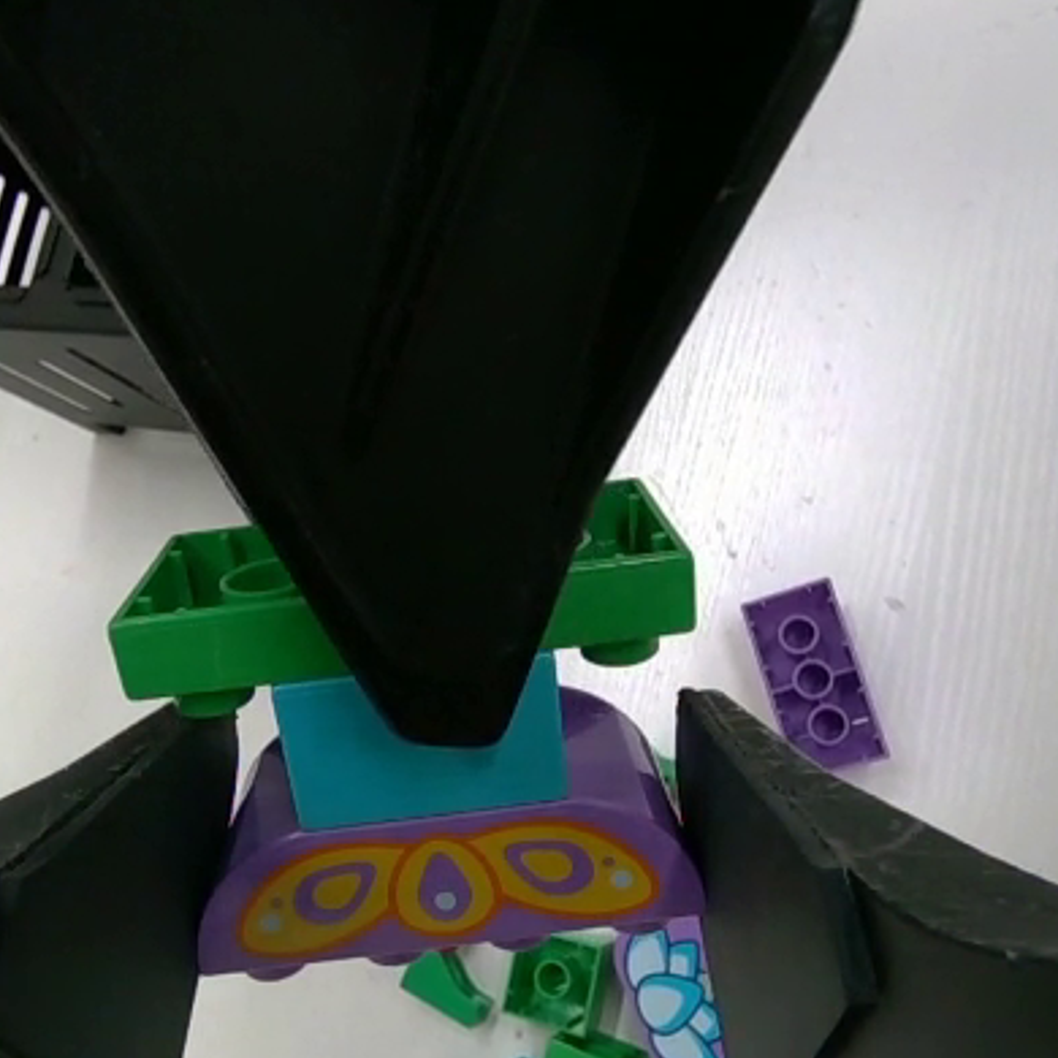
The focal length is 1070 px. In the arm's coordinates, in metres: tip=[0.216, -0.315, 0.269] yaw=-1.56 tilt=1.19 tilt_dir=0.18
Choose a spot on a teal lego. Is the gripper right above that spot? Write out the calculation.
Teal lego: at (356, 774)
Where the gripper would land: (451, 714)
Gap right in the picture: about 0.000 m
Gap up in the picture: about -0.011 m
Picture right, in the arm's axes = (cos(yaw), sin(yaw)) = (cos(-1.56), sin(-1.56)) = (0.011, -1.000)
Picture up, in the arm's axes = (-sin(yaw), cos(yaw)) = (1.000, 0.011)
Move = gap right * picture right + gap up * picture up = 0.000 * (0.011, -1.000) + (-0.011) * (1.000, 0.011) = (-0.011, 0.000) m
Goal = tip + move = (0.216, -0.315) + (-0.011, 0.000) = (0.205, -0.315) m
Distance to move = sqrt((-0.011)^2 + 0.000^2) = 0.011 m
Lined up (within 0.02 m)? 0.011 < 0.02, so yes
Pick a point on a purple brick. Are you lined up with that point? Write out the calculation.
Purple brick: at (796, 625)
Where the gripper would land: (451, 714)
Gap right in the picture: about 0.023 m
Gap up in the picture: about 0.063 m
Picture right, in the arm's axes = (cos(yaw), sin(yaw)) = (cos(-1.56), sin(-1.56)) = (0.011, -1.000)
Picture up, in the arm's axes = (-sin(yaw), cos(yaw)) = (1.000, 0.011)
Move = gap right * picture right + gap up * picture up = 0.023 * (0.011, -1.000) + 0.063 * (1.000, 0.011) = (0.063, -0.022) m
Goal = tip + move = (0.216, -0.315) + (0.063, -0.022) = (0.279, -0.337) m
Distance to move = sqrt(0.063^2 + (-0.022)^2) = 0.067 m
Lined up (within 0.02 m)? 0.067 >= 0.02, so no
